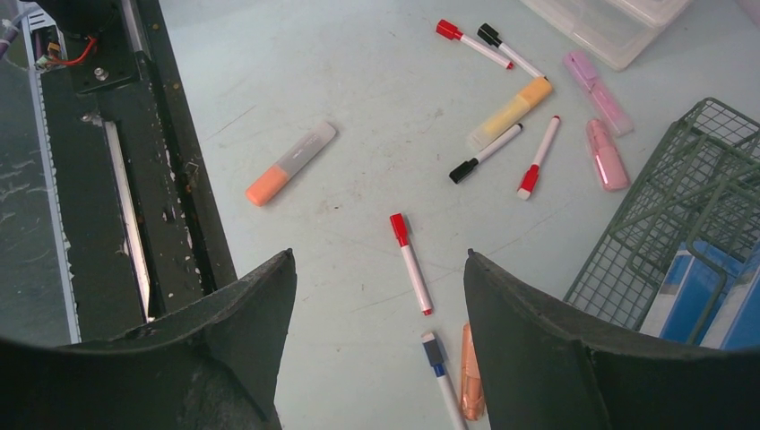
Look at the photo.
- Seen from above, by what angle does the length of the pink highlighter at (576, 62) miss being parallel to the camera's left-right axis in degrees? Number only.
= 64
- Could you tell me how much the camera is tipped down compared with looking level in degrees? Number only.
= 73
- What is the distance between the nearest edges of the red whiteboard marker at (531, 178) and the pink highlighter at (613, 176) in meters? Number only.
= 0.033
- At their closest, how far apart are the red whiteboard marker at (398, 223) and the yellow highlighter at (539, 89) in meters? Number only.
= 0.117
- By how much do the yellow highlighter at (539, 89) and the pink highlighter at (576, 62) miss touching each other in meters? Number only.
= 0.038
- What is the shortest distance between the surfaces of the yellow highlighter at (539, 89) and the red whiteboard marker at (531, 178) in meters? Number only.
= 0.024
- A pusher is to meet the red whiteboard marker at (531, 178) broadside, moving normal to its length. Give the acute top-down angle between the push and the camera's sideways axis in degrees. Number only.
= 27
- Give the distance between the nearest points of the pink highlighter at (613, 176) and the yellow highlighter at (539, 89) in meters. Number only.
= 0.056
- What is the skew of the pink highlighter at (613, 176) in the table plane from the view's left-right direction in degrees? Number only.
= 79
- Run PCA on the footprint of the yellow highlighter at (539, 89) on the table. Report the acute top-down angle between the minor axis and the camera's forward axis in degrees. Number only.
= 40
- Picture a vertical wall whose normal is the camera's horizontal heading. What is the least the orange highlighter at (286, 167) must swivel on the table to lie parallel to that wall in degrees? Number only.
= 51
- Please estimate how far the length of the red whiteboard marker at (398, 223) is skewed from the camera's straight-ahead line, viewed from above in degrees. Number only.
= 20
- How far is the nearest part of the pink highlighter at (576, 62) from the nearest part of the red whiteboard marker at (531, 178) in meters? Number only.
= 0.047
